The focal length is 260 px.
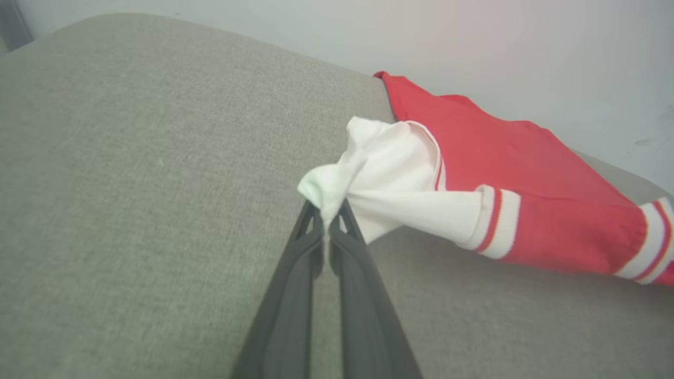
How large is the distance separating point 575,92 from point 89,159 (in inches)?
31.00

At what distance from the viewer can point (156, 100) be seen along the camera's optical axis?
206 millimetres

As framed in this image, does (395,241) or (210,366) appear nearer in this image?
(210,366)

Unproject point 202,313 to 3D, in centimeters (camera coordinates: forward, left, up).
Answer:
(12.5, 6.4, -6.5)

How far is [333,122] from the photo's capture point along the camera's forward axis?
9.84 inches

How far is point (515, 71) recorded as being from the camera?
0.507 meters

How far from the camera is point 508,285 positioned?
0.599ft

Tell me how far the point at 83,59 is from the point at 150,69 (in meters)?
0.060

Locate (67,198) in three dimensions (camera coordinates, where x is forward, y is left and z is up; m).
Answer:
(0.139, 0.151, -0.010)

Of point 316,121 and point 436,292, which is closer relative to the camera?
point 436,292

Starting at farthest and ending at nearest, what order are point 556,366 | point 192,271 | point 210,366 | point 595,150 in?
point 595,150 > point 556,366 > point 192,271 > point 210,366

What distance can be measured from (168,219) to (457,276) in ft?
0.614

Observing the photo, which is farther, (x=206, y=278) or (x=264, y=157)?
(x=264, y=157)

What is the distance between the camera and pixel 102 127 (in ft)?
0.577

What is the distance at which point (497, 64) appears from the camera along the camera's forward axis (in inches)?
19.68

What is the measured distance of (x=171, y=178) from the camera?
16.4 centimetres

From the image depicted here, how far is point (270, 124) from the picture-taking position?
22.2 centimetres

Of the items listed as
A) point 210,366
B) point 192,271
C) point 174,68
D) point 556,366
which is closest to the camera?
point 210,366

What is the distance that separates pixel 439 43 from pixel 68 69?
0.531 m

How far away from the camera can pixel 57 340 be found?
0.104m

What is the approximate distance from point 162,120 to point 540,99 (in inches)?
27.14

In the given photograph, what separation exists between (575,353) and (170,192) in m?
0.290

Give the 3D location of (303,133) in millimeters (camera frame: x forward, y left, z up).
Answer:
(226, 27, 42)
